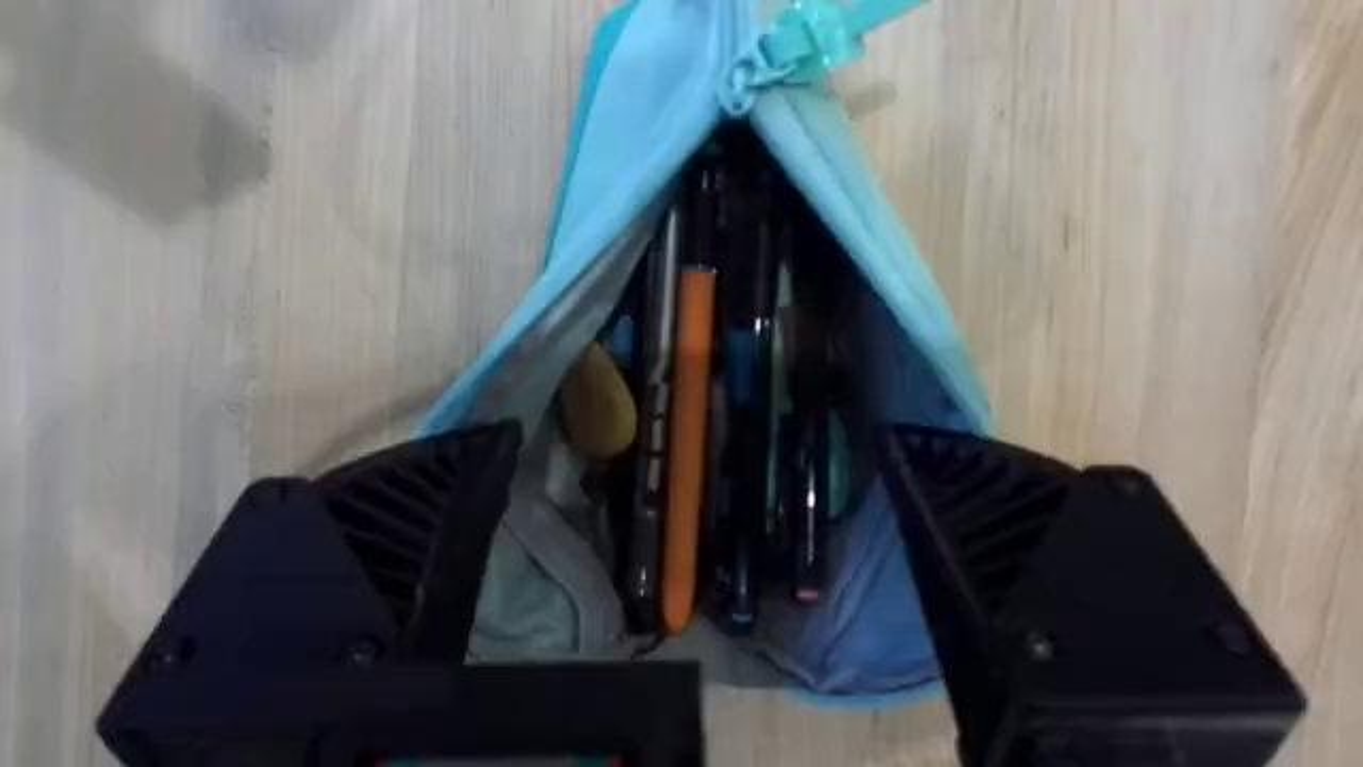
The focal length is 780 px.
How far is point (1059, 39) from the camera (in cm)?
28.5
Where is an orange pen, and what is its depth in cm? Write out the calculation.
Position in the image: (686, 435)
Endpoints: (675, 632), (697, 270)
Span in pixels = √((697 − 675)² + (632 − 270)²) = 363 px
Actual span ≈ 11.1 cm
Depth = focal length × actual span / span in pixels = 780 × 11.1 / 363 = 23.9 cm
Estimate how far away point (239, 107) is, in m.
0.26
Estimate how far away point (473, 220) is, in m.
0.27
